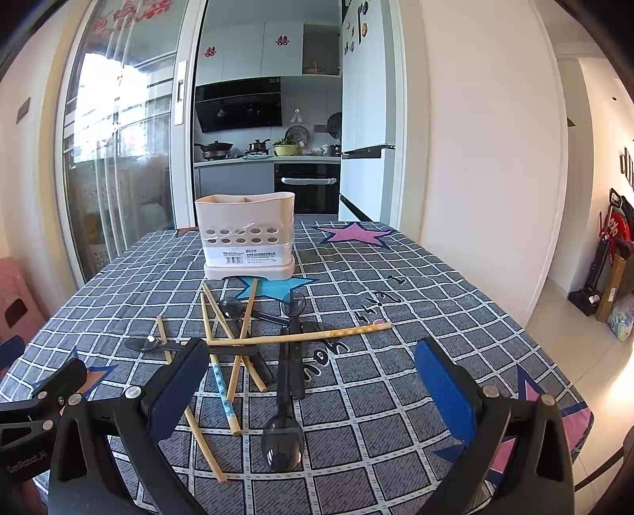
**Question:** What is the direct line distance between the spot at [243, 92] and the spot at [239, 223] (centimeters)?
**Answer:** 223.9 centimeters

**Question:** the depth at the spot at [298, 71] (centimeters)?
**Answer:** 162.2 centimeters

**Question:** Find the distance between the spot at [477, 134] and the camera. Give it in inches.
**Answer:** 14.5 inches

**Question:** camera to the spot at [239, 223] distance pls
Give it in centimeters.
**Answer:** 34.4 centimeters

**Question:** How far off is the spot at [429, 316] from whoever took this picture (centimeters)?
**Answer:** 29.2 centimeters

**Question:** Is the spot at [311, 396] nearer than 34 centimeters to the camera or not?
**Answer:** yes

